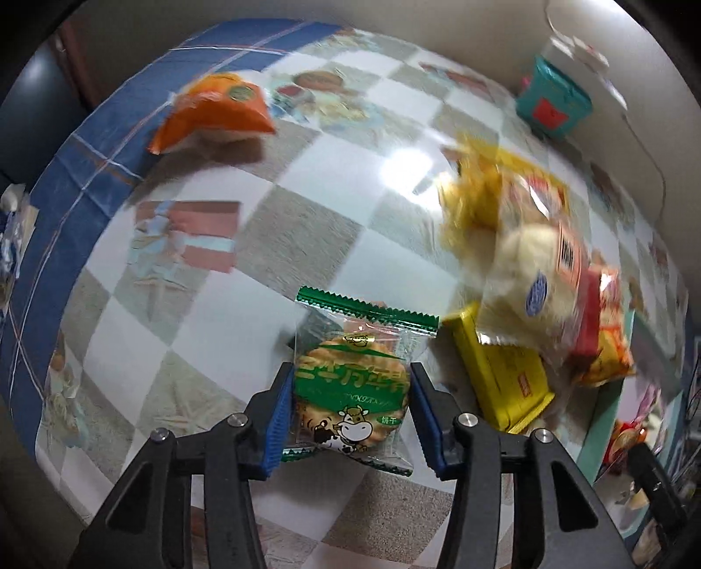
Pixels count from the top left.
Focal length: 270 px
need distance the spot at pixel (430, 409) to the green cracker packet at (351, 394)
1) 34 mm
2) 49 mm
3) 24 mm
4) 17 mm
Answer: 1) 34 mm
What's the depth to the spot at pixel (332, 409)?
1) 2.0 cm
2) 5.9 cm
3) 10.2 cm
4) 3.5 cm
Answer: 3) 10.2 cm
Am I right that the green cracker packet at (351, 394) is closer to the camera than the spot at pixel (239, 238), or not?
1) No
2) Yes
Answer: 2) Yes
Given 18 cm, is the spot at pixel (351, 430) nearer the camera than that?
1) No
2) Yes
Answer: 2) Yes
